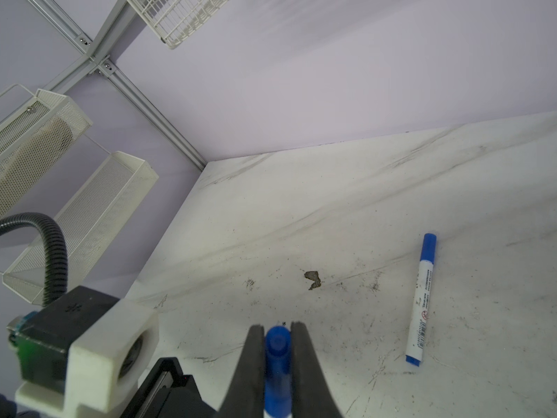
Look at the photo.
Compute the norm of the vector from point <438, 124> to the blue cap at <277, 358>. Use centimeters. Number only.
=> 42.7
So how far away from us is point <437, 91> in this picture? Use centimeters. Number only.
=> 33.8
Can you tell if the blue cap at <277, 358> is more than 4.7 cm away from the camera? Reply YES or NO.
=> YES
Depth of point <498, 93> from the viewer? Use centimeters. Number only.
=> 30.9
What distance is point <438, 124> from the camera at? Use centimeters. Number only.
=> 37.4
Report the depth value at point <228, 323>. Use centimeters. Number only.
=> 39.5
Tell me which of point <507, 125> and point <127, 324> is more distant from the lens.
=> point <507, 125>
